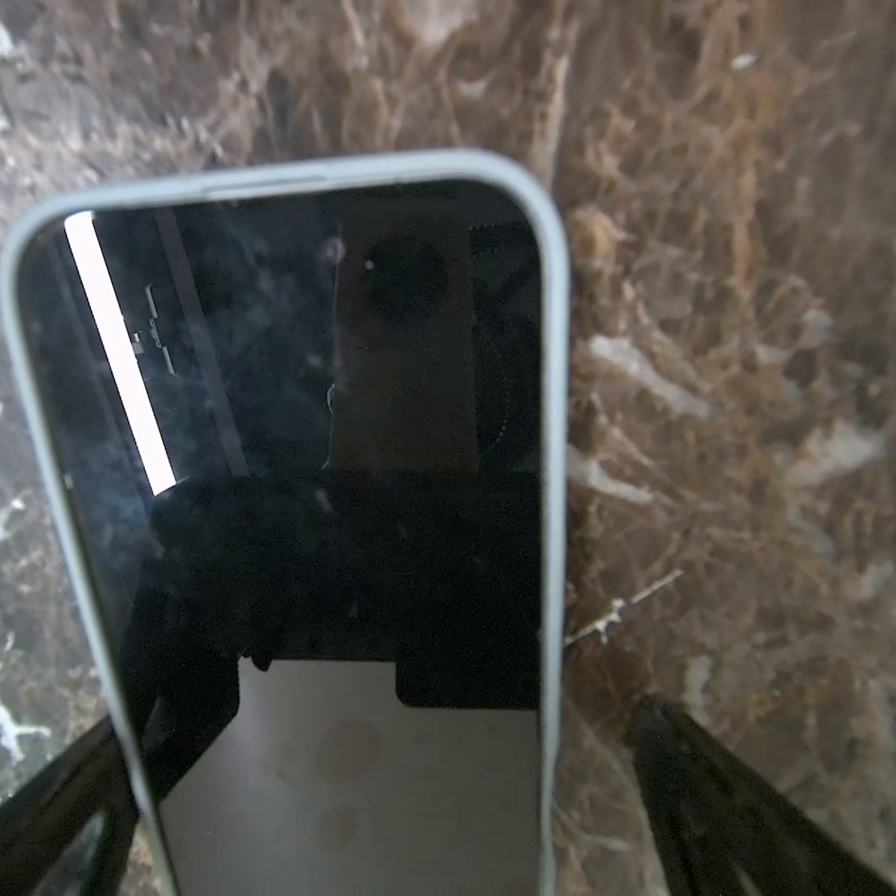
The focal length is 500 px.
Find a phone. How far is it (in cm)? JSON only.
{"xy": [295, 751], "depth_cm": 9.2}
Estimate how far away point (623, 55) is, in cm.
6.8
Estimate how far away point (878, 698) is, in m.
0.094
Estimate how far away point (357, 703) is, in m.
0.089
